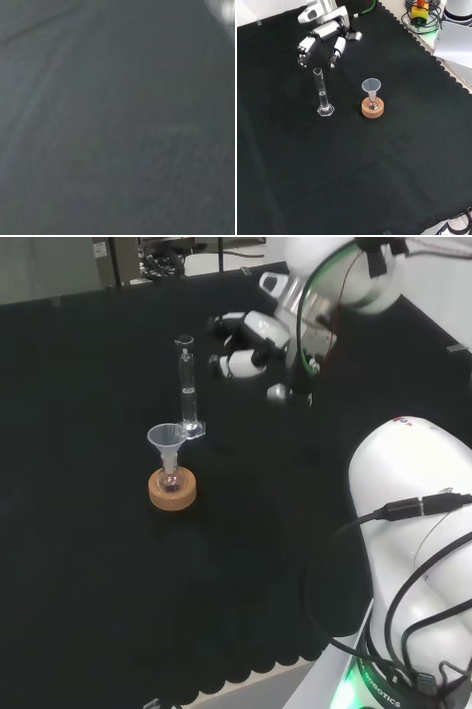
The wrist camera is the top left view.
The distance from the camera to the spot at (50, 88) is 51.1 centimetres.
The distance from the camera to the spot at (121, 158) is 37.8 centimetres.
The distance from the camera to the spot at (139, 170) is 35.7 centimetres.
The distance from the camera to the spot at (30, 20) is 65.4 centimetres.
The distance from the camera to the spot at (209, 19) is 42.8 centimetres.
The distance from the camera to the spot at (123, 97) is 42.8 centimetres.
